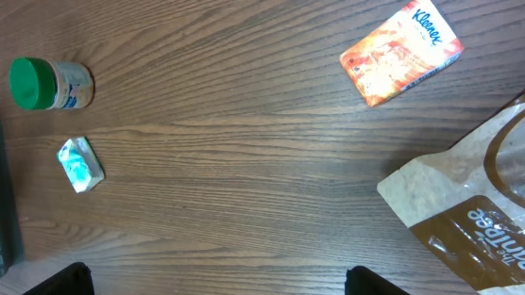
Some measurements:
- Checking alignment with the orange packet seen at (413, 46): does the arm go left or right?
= right
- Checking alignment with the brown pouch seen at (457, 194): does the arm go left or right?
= right
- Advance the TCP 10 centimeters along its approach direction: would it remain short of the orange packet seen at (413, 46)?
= Yes
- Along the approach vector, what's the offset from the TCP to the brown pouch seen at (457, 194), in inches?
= 5
